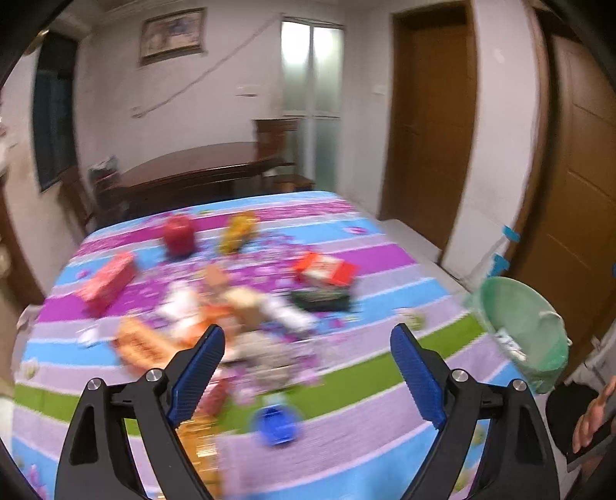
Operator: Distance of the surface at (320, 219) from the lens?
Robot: 1.7 feet
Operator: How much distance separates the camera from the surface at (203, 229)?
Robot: 1.6 feet
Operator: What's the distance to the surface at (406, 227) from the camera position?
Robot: 6.9 feet
